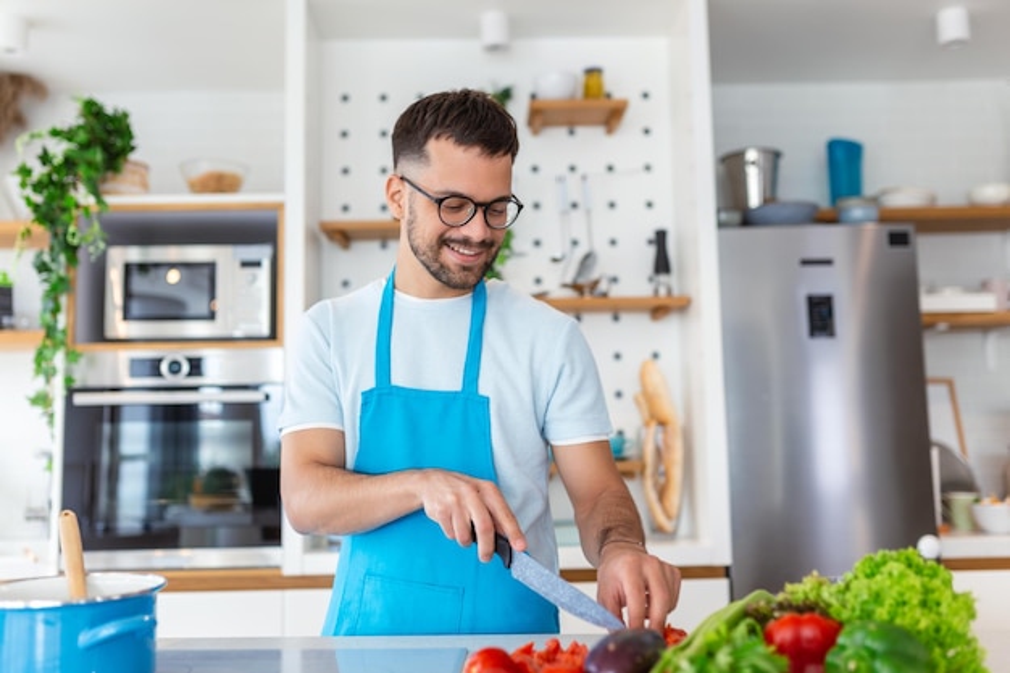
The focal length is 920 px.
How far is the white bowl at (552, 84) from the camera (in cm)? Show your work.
Edge pixels: (533, 84), (577, 84)
Physical span parallel to the image plane ≈ 15.0 cm
Span in the image = 577 - 533 = 44 px
Depth = focal length * physical span / span in the image = 920 * 15.0 / 44 = 313.6 cm
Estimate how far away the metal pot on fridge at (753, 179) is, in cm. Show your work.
Edge pixels: (747, 147), (747, 210)
Physical span parallel to the image plane ≈ 22.2 cm
Span in the image = 210 - 147 = 63 px
Depth = focal length * physical span / span in the image = 920 * 22.2 / 63 = 324.2 cm
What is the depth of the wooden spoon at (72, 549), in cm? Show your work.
Edge pixels: (66, 509), (78, 600)
Physical span parallel to the image plane ≈ 10.1 cm
Span in the image = sqrt((78 - 66)^2 + (600 - 509)^2) = 92 px
Depth = focal length * physical span / span in the image = 920 * 10.1 / 92 = 101.0 cm
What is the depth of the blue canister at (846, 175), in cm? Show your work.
Edge pixels: (834, 137), (834, 205)
Physical span parallel to the image plane ≈ 25.8 cm
Span in the image = 205 - 137 = 68 px
Depth = focal length * physical span / span in the image = 920 * 25.8 / 68 = 349.1 cm
